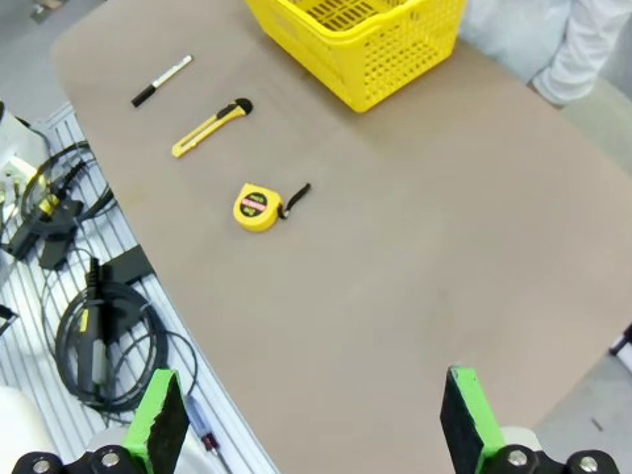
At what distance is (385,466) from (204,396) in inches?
12.80

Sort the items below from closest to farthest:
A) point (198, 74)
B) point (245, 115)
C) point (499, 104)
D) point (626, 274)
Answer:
point (626, 274) → point (499, 104) → point (245, 115) → point (198, 74)

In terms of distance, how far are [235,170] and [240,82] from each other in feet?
0.579

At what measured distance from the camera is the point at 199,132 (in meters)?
0.713

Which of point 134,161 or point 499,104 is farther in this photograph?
point 134,161

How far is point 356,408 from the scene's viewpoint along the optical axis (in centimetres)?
51.5

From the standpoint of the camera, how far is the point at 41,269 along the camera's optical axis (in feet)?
2.807

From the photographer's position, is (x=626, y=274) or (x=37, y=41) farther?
(x=37, y=41)

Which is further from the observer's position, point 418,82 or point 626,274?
point 418,82

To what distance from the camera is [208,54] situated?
2.639 feet

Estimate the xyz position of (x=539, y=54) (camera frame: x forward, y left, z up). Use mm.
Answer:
(809, -432, 351)

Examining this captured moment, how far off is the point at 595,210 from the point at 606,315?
0.142 m

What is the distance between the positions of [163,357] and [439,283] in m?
0.449

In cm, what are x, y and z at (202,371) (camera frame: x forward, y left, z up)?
(71.2, 17.7, -21.1)

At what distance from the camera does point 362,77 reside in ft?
1.944

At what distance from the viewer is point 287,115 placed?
705 mm

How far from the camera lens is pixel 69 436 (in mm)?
702

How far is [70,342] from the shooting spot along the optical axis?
2.499ft

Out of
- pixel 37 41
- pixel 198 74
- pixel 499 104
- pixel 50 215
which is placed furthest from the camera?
pixel 37 41

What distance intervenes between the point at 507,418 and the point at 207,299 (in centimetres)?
39.4

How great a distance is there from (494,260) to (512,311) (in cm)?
6.8

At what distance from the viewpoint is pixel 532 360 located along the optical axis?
1.634 ft

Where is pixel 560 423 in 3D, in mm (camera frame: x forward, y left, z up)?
(1231, -734, -559)
